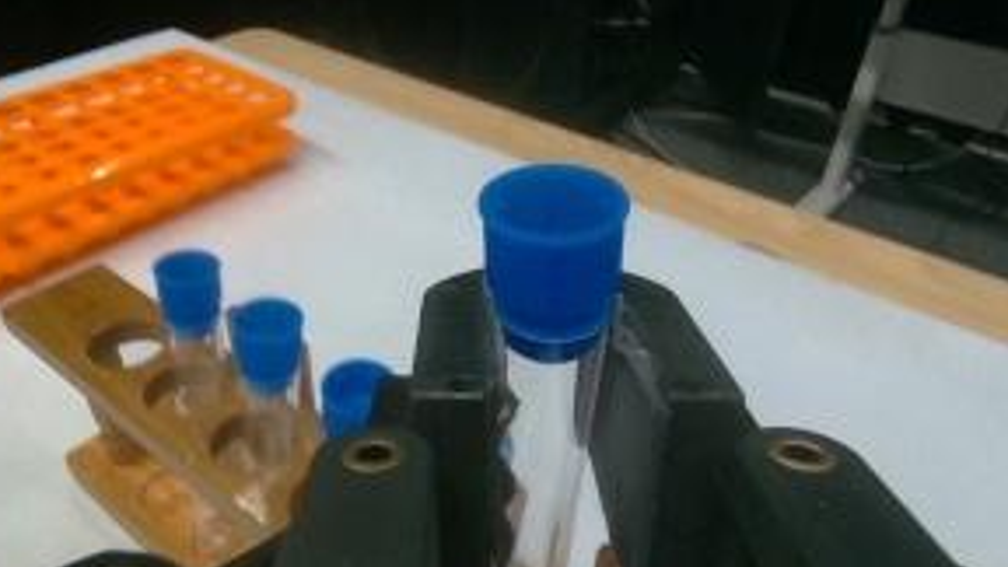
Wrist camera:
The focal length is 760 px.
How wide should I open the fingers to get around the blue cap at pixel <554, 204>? 0.5 inches
